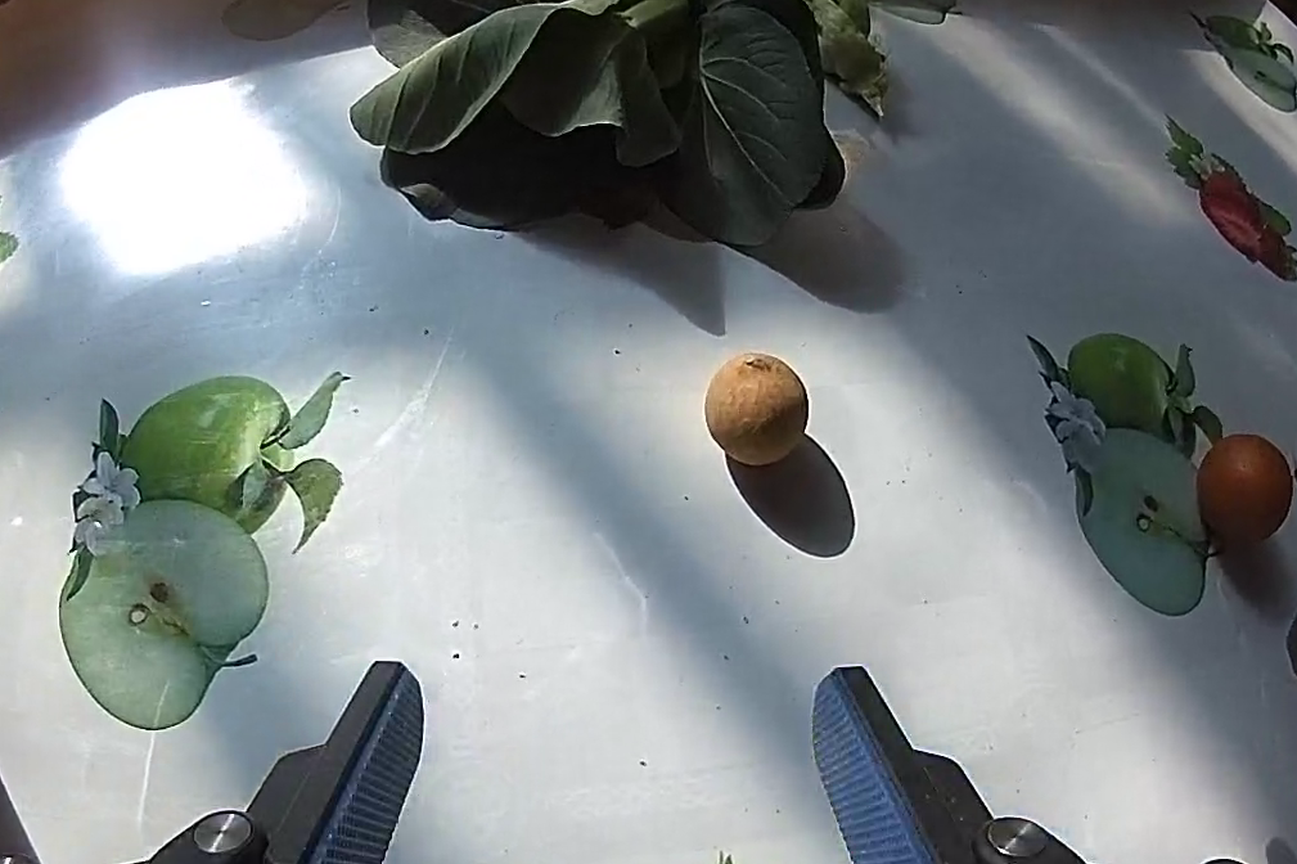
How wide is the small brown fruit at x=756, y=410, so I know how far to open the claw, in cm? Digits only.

2.4

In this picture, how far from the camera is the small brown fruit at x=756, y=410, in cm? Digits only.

17.0

